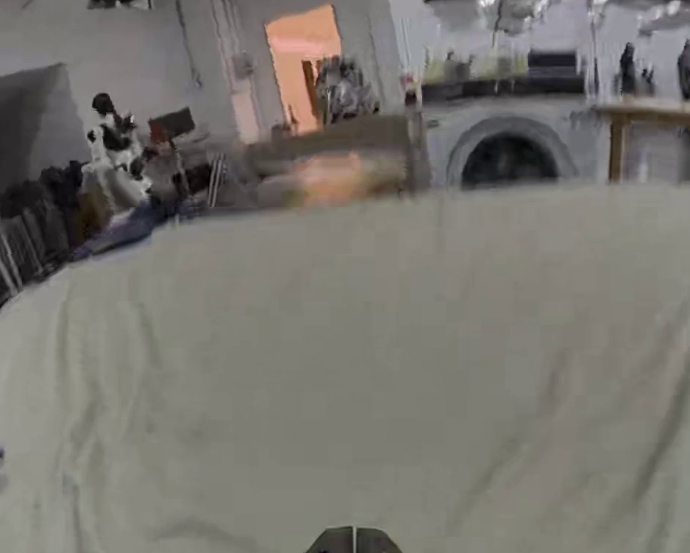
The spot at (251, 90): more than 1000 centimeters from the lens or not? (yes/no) No.
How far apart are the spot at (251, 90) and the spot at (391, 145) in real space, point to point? 560 centimeters.
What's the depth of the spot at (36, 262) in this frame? 413 centimeters.
